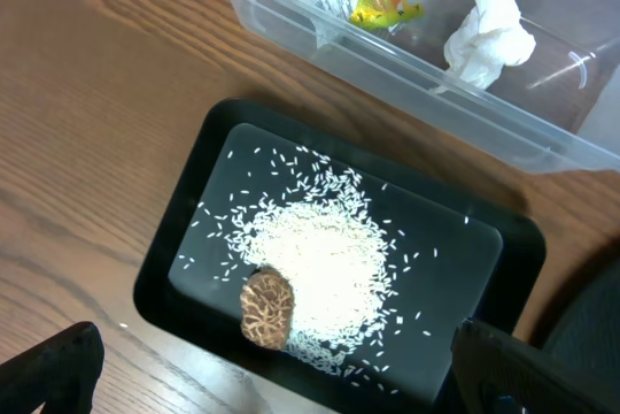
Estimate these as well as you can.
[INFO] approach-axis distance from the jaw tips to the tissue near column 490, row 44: 23.4 centimetres
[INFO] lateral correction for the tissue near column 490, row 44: Right
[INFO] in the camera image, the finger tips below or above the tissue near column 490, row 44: Below
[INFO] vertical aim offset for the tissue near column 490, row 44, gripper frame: 6.0 centimetres up
